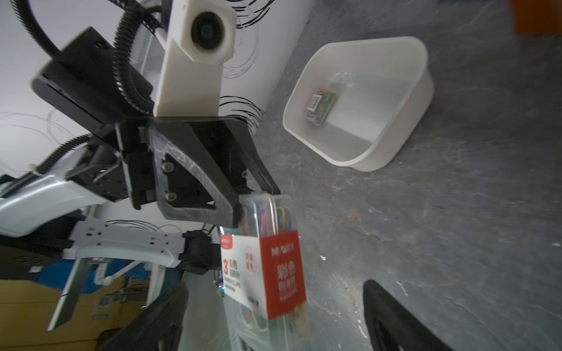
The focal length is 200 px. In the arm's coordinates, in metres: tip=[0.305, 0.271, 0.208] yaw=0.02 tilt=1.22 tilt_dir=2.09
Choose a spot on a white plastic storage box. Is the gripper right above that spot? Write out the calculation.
White plastic storage box: pixel (375, 72)
Spot straight below the gripper: (276, 286)
Error right in the picture ~ 0.020 m
Error up in the picture ~ 0.296 m
Picture right, in the arm's axes = (cos(yaw), sin(yaw)) = (cos(0.02), sin(0.02)) = (1.000, 0.020)
Picture up, in the arm's axes = (-sin(yaw), cos(yaw)) = (-0.020, 1.000)
Move = error right * picture right + error up * picture up = 0.020 * (1.000, 0.020) + 0.296 * (-0.020, 1.000) = (0.014, 0.296) m
Goal = tip + move = (0.305, 0.271) + (0.014, 0.296) = (0.319, 0.567) m
Length of the move = sqrt(0.014**2 + 0.296**2) = 0.296 m
Lined up (within 0.02 m)? 0.296 >= 0.02, so no
